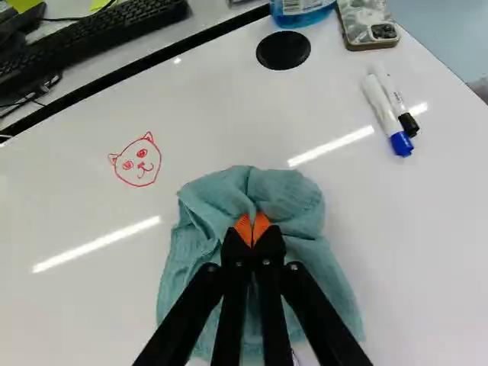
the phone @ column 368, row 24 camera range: 28.2 cm.
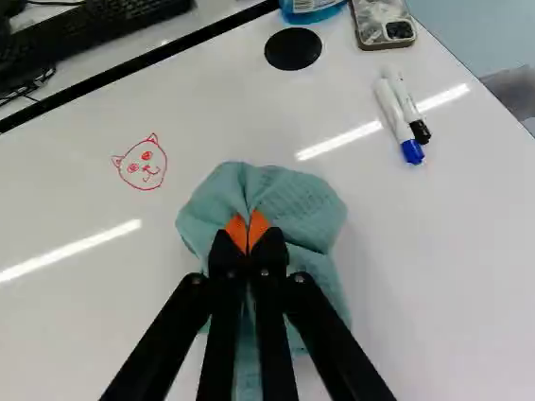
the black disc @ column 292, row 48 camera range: 35.9 cm.
